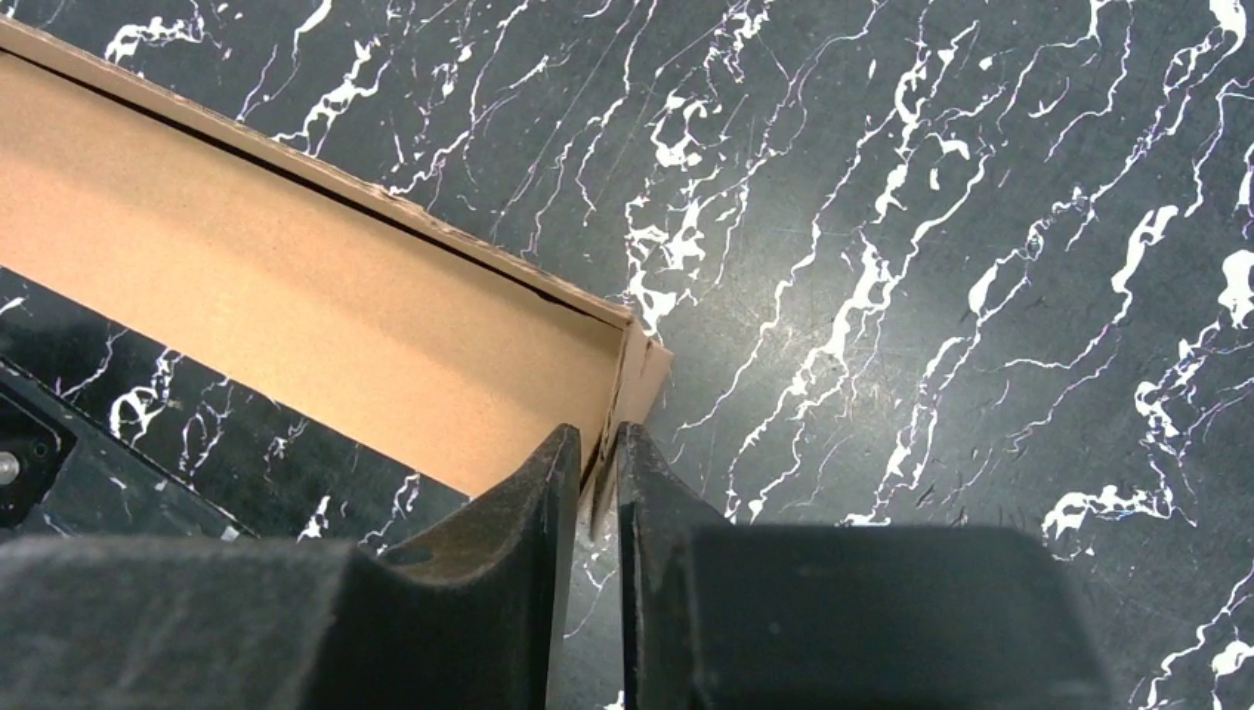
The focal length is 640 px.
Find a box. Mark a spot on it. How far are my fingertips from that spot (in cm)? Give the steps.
Where the fingertips would meet: pixel (594, 437), depth ≈ 14.9 cm
Box: pixel (206, 235), depth ≈ 18.2 cm
Ahead = object depth − fingertip depth = 18.2 − 14.9 = 3.3 cm
Right of the fingertips ≈ -11.3 cm
Down from the fingertips ≈ -5.4 cm
Total distance = √(ahead² + right² + down²) = √(3.3² + (-11.3)² + (-5.4)²) = 13.0 cm
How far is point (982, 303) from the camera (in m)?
0.340
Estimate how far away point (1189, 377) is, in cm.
33.0
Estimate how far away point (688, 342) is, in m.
0.354
